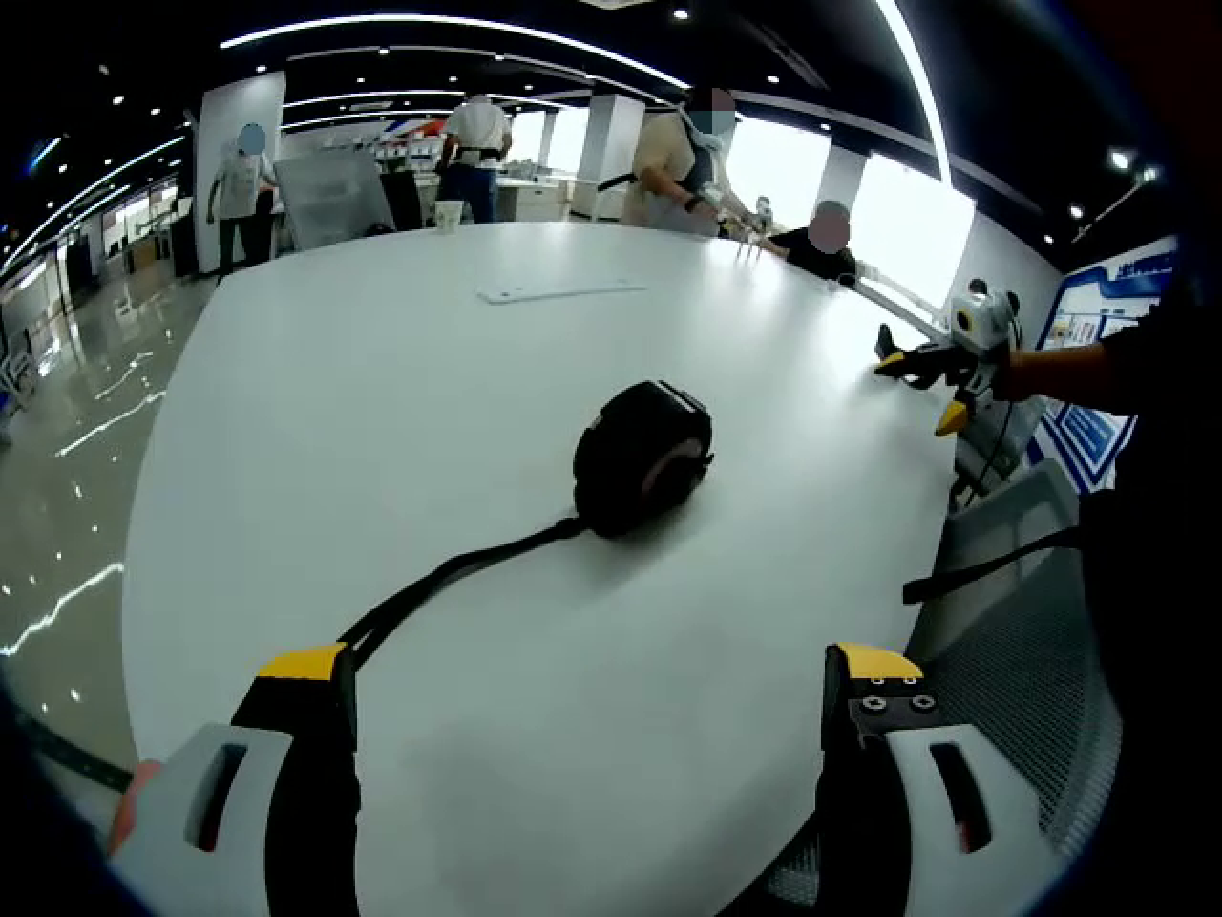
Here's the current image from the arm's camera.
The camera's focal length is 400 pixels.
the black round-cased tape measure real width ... 10 centimetres
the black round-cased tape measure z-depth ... 21 centimetres
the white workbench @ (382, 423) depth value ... 30 centimetres
